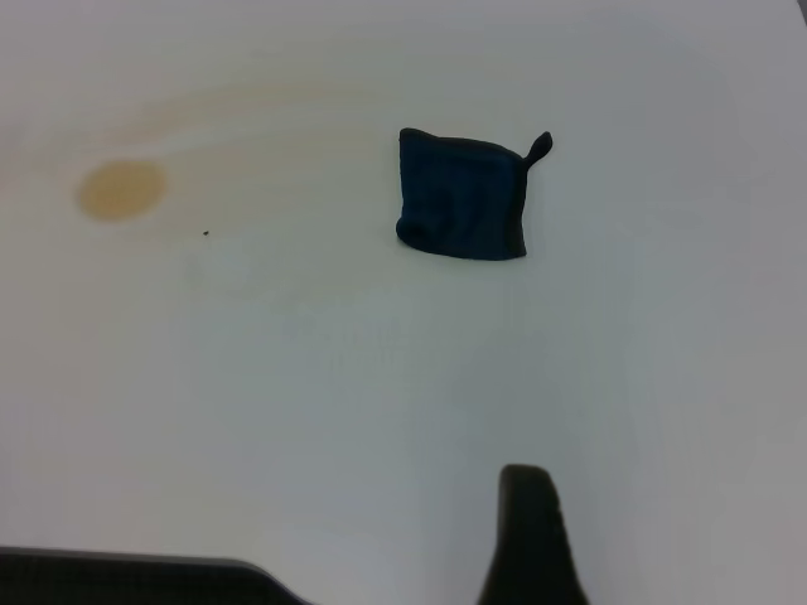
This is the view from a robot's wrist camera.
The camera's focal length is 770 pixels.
Measured across, the stain at (x=121, y=189) comes to 68 mm.
